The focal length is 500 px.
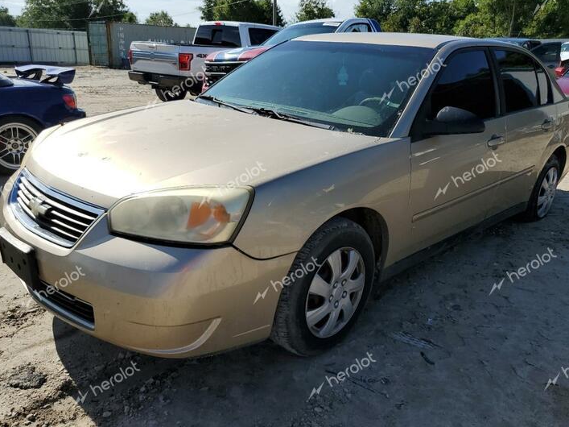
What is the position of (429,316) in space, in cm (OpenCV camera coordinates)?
(94, 66, 322)

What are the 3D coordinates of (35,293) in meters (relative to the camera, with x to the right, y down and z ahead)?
(-1.18, 0.38, 2.39)

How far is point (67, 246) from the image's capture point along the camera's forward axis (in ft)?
7.11

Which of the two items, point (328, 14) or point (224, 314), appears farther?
point (328, 14)

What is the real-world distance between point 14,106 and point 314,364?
4840mm

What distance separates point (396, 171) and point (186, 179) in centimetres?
121

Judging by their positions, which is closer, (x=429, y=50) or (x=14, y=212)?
(x=14, y=212)

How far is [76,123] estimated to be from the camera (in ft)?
10.4

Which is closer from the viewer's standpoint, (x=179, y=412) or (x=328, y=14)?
(x=179, y=412)

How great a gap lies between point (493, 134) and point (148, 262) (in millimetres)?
2757

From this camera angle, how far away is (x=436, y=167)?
311cm

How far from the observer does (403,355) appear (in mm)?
2797

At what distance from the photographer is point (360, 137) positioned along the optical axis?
110 inches

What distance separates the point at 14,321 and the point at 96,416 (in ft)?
3.56

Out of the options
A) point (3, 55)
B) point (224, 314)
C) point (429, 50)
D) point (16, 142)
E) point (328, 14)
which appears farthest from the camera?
point (328, 14)

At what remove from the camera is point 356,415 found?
2.33 m

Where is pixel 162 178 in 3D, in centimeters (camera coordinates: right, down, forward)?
(-54, -16, 224)

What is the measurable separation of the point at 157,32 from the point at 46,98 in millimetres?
27098

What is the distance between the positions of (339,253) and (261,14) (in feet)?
160

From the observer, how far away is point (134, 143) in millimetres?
2646

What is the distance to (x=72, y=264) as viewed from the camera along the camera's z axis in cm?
211

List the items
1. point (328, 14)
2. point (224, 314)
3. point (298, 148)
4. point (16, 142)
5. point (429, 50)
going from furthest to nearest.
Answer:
point (328, 14) → point (16, 142) → point (429, 50) → point (298, 148) → point (224, 314)

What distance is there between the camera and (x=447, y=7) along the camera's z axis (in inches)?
1803
